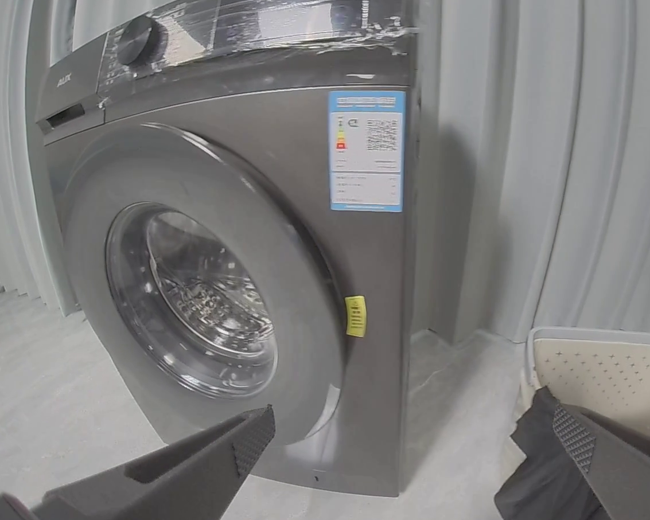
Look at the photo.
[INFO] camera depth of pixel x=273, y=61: 9.6 inches
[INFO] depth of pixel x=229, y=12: 9.4 inches
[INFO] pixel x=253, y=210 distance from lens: 10.4 inches
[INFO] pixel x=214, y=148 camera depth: 10.3 inches
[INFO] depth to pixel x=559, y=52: 19.9 inches
